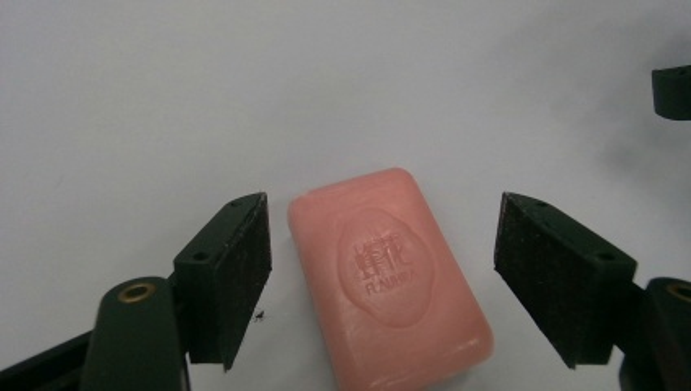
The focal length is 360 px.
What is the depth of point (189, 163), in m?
0.173
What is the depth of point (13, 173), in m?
0.169
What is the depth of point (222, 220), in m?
0.084
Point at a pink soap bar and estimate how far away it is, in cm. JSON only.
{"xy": [406, 331], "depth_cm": 11.2}
